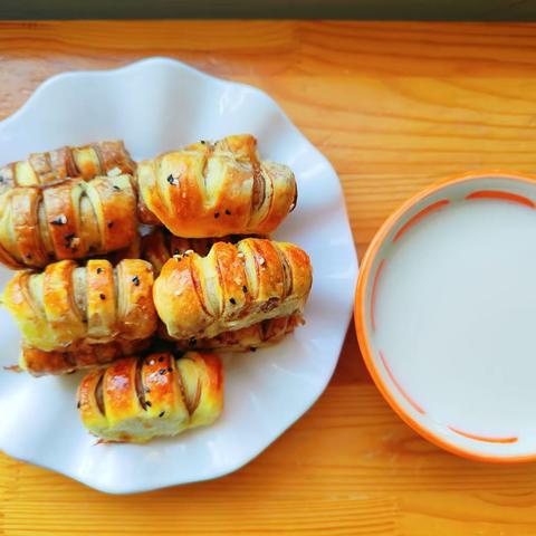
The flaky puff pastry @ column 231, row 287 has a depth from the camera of 0.455 m.
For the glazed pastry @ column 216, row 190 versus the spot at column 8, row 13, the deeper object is the spot at column 8, row 13.
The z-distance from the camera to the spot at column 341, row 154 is 0.541 m.
